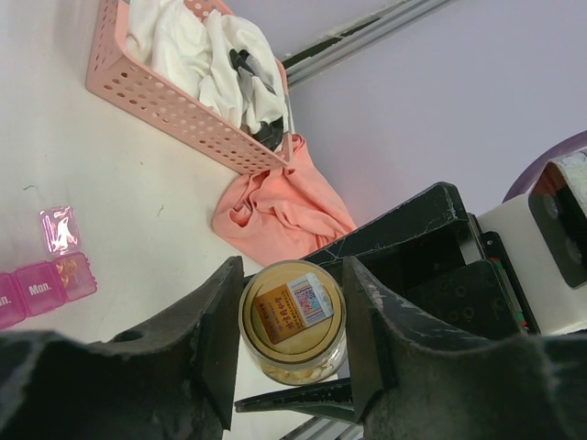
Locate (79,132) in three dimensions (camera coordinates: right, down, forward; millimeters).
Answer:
(-225, -89, 363)

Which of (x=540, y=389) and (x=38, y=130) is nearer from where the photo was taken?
(x=540, y=389)

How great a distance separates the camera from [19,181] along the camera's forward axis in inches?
12.02

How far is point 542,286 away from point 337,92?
2.445 ft

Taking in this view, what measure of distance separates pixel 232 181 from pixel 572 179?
1.573 feet

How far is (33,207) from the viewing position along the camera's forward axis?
0.309 meters

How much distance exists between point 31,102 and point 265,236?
1.068 ft

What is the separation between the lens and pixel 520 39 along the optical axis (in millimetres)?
634

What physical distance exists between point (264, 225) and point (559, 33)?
1.962 ft

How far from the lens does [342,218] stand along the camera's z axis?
0.688 metres

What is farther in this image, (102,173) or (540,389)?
(102,173)

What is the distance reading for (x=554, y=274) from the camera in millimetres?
142

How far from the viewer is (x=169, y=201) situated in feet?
1.439

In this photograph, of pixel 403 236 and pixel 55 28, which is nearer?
pixel 403 236

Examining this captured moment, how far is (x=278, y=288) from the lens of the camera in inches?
5.05

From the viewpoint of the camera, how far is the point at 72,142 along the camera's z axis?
35.5cm

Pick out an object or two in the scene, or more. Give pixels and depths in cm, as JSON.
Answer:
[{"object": "strip", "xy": [41, 289], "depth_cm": 27.7}]

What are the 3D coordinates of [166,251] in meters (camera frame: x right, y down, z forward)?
(-0.154, 0.037, 0.415)
